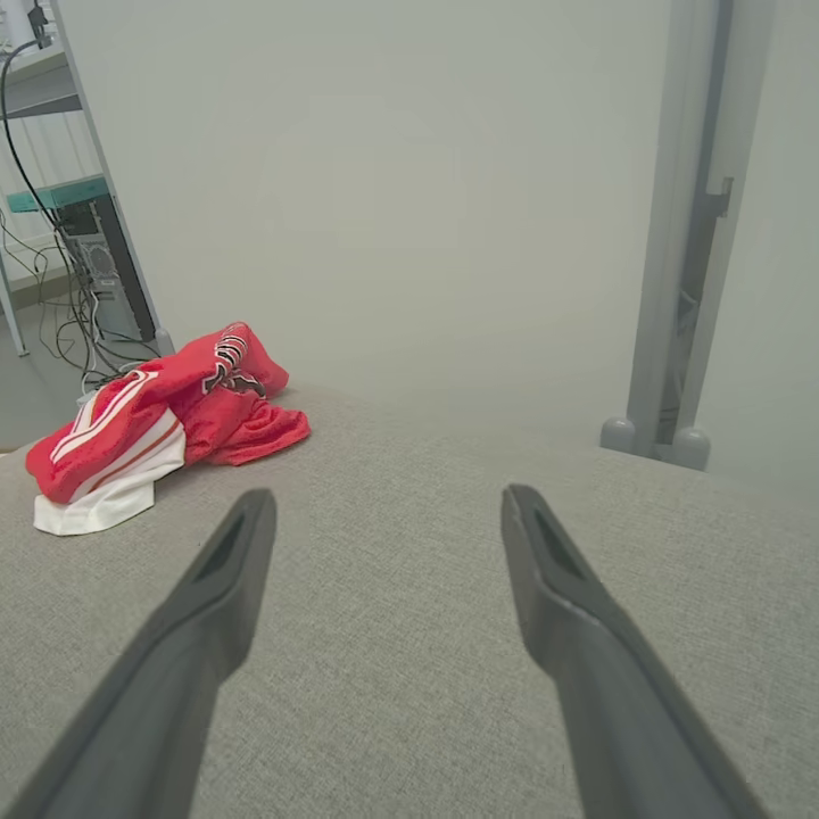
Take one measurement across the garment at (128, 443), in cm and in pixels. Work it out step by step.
Physical size ≈ 23.2 cm
Endpoints: (36, 485), (288, 373)
Apparent size = √((288 - 36)² + (485 - 373)²) = 276 px
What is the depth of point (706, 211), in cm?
52.6
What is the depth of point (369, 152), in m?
0.71
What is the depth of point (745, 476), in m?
0.61
